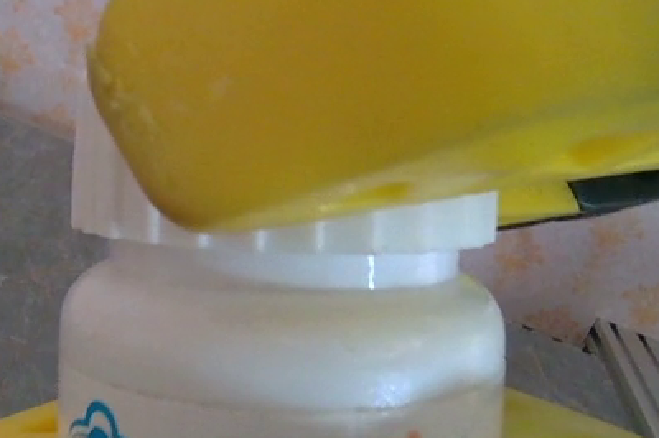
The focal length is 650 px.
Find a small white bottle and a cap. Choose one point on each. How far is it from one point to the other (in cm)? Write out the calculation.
Small white bottle: pixel (280, 396), depth ≈ 5.2 cm
Cap: pixel (111, 206), depth ≈ 6.1 cm
Difference in the image plane ≈ 2.2 cm
Depth difference = 6.1 − 5.2 = 0.9 cm
Straight-line distance = √(difference in the image plane² + depth difference²) = √(2.2² + 0.9²) = 2.4 cm
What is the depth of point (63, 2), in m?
0.664
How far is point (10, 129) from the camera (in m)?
0.600
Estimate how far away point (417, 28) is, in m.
0.035
